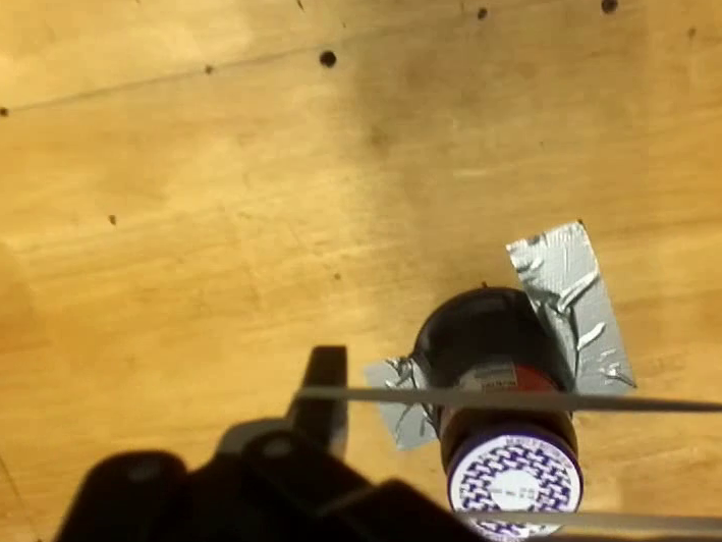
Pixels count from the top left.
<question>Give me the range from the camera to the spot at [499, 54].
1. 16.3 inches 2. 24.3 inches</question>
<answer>1.</answer>
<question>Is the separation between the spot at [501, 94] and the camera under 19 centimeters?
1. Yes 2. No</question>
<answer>2.</answer>
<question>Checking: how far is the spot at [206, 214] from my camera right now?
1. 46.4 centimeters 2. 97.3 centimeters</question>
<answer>1.</answer>
